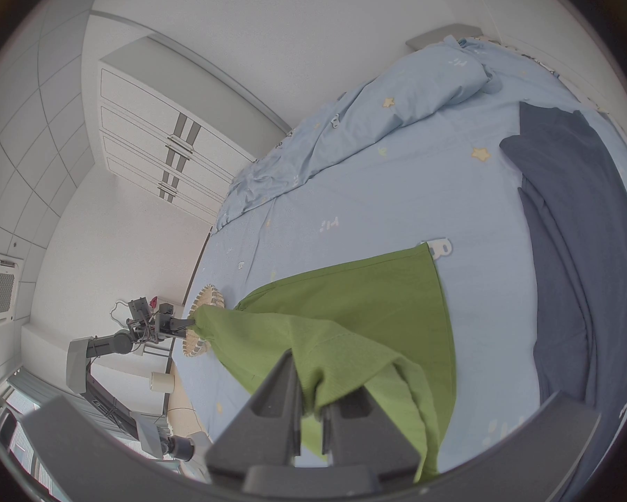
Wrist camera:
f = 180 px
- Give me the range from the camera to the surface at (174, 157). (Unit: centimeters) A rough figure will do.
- 122 centimeters from the camera.
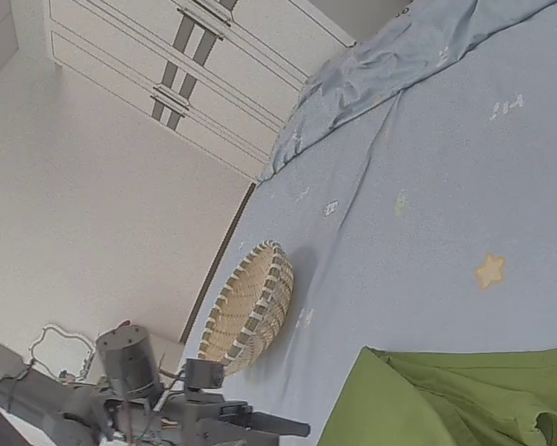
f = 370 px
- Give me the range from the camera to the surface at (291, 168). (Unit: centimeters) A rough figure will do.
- 124 centimeters from the camera.
